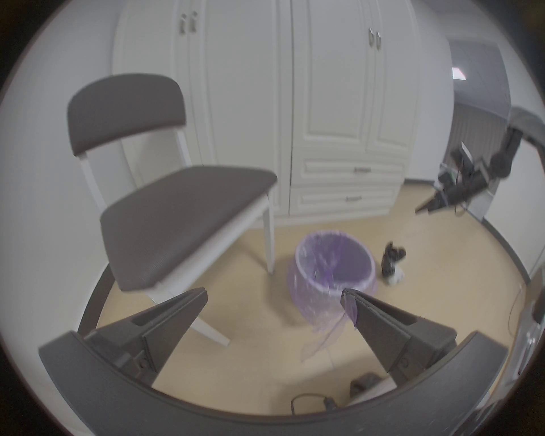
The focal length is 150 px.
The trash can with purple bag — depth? Approx. 479 mm
